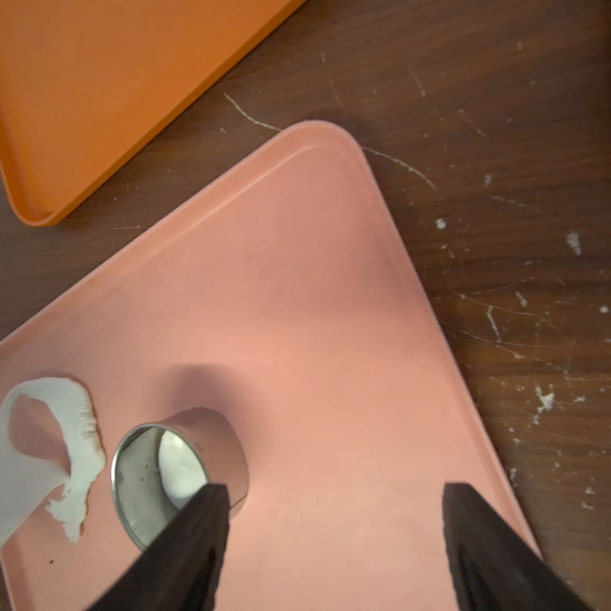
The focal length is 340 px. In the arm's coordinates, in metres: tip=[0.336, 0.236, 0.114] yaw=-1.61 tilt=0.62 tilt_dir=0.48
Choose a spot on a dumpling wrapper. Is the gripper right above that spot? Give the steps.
Dumpling wrapper: pixel (179, 466)
Where the gripper would land: (371, 420)
Error right in the picture: about -0.118 m
Error up in the picture: about -0.036 m
Picture right, in the arm's axes = (cos(yaw), sin(yaw)) = (cos(-1.61), sin(-1.61)) = (-0.039, -0.999)
Picture up, in the arm's axes = (-sin(yaw), cos(yaw)) = (0.999, -0.039)
Move = error right * picture right + error up * picture up = -0.118 * (-0.039, -0.999) + (-0.036) * (0.999, -0.039) = (-0.031, 0.119) m
Goal = tip + move = (0.336, 0.236) + (-0.031, 0.119) = (0.305, 0.355) m
Distance to move = sqrt((-0.031)^2 + 0.119^2) = 0.123 m
Lined up (within 0.02 m)? 0.123 >= 0.02, so no
